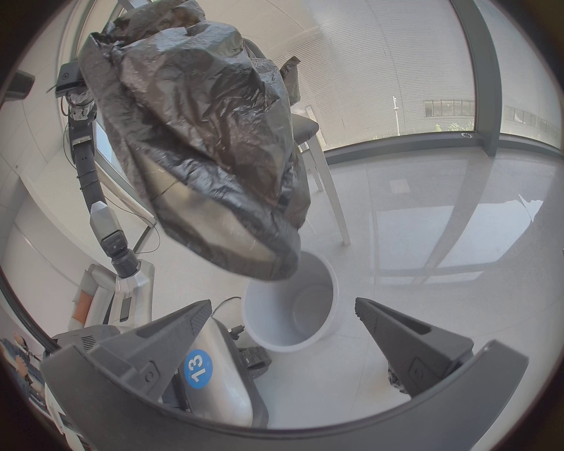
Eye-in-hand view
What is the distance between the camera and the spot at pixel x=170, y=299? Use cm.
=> About 88.0 cm.
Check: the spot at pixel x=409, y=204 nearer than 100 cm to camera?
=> Yep.
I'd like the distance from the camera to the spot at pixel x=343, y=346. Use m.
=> About 0.348 m.
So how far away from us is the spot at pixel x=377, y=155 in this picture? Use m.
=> About 0.739 m.
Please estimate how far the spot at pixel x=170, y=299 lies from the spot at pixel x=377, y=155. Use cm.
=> About 165.9 cm.
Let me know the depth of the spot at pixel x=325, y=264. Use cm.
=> About 29.6 cm.
